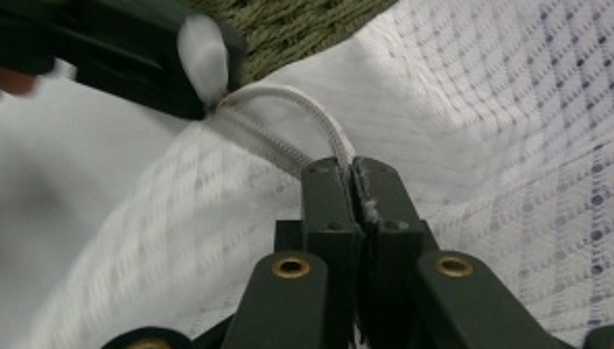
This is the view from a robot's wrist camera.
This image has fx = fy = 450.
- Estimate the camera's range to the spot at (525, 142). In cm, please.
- 17.9 cm
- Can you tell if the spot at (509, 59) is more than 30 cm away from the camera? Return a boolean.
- False
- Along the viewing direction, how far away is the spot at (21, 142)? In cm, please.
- 24.2 cm
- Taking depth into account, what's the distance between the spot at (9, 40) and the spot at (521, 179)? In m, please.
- 0.163 m
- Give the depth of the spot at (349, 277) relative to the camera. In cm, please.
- 8.0 cm
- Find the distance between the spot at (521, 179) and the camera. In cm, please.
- 16.6 cm
